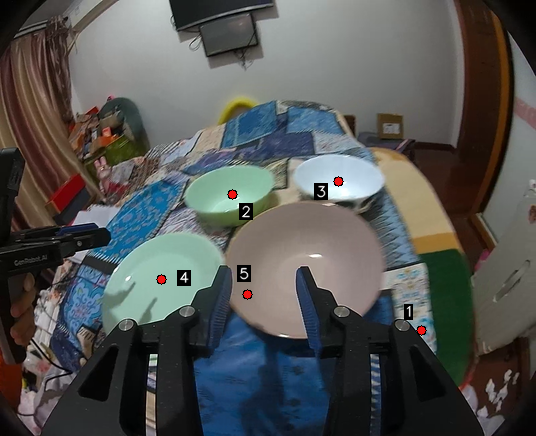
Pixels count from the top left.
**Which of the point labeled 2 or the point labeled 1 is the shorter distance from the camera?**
point labeled 1

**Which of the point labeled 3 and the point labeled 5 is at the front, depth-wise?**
point labeled 5

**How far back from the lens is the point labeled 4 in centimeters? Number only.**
25.8

